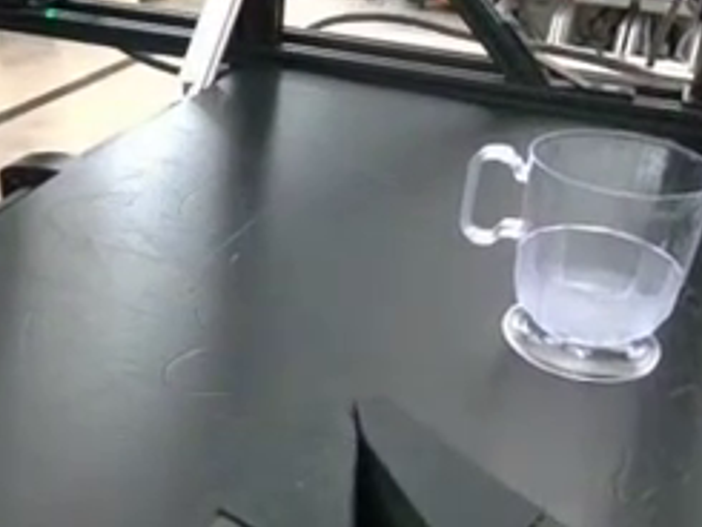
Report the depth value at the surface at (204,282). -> approximately 0.430 m
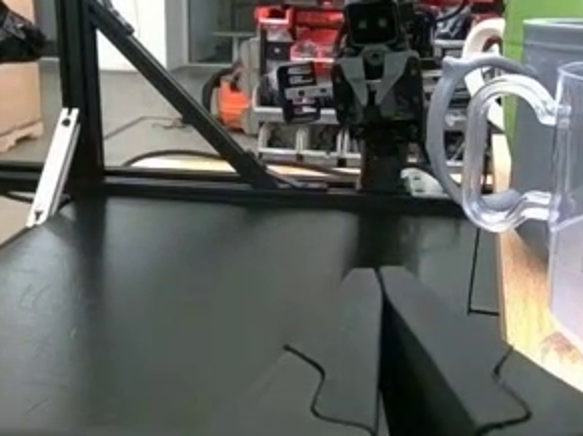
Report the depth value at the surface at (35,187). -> approximately 0.791 m
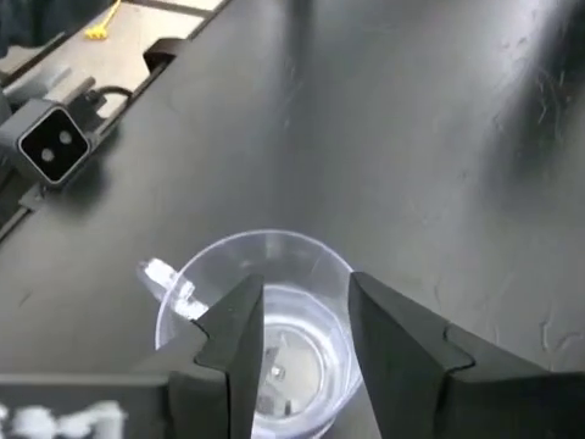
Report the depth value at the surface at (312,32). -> approximately 0.360 m
